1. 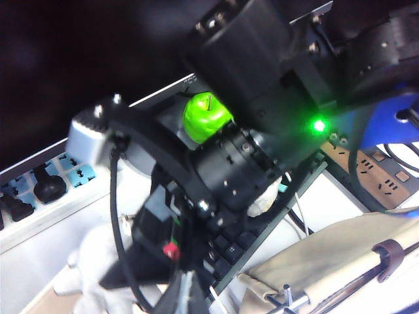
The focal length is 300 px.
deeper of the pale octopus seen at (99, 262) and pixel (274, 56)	The pale octopus seen at (99, 262).
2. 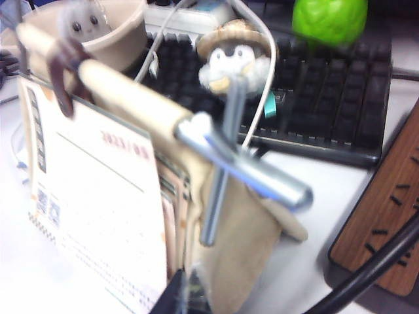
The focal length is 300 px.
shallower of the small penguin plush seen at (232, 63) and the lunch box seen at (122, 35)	The small penguin plush.
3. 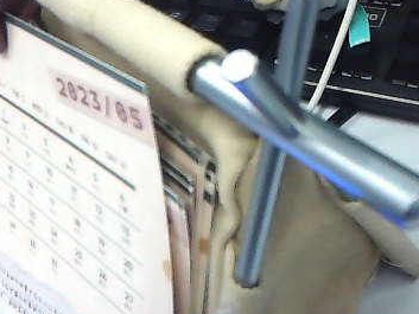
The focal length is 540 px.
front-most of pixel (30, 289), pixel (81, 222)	Pixel (81, 222).
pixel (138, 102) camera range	4.5 in.
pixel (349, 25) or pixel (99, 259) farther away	Pixel (349, 25).
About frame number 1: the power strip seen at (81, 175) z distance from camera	17.1 in.
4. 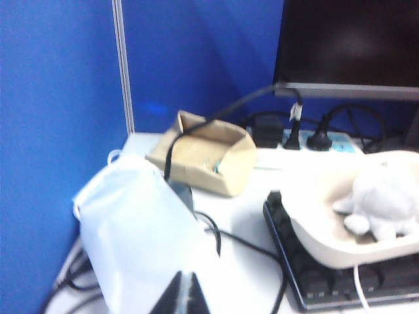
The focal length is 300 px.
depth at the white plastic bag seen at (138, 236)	10.2 in.
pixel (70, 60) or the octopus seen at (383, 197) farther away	Pixel (70, 60).
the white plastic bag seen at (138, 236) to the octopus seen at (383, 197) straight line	8.7 in.
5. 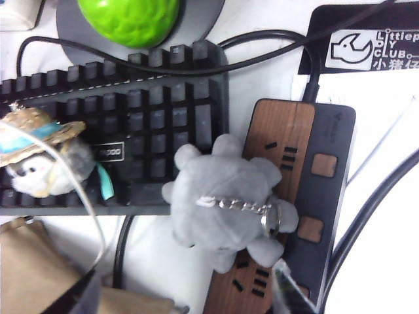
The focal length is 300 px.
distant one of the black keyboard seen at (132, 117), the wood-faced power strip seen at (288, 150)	The black keyboard.
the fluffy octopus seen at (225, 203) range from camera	5.9 in.
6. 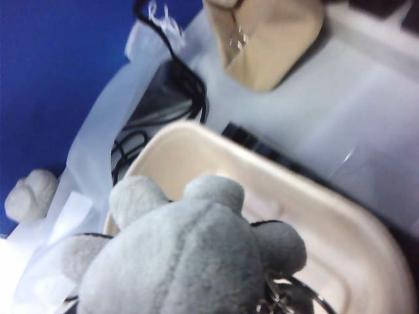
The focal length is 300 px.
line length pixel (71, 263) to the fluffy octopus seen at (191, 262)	2.3 in.
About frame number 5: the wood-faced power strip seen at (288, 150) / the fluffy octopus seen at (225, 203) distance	3.0 in.
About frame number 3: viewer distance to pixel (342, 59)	10.4 in.
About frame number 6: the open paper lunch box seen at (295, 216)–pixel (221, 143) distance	2.4 in.
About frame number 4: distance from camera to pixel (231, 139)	17.0 in.
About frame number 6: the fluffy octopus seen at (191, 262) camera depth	2.8 in.
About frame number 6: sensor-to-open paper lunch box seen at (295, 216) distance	6.7 in.
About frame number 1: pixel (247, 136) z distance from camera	7.8 in.
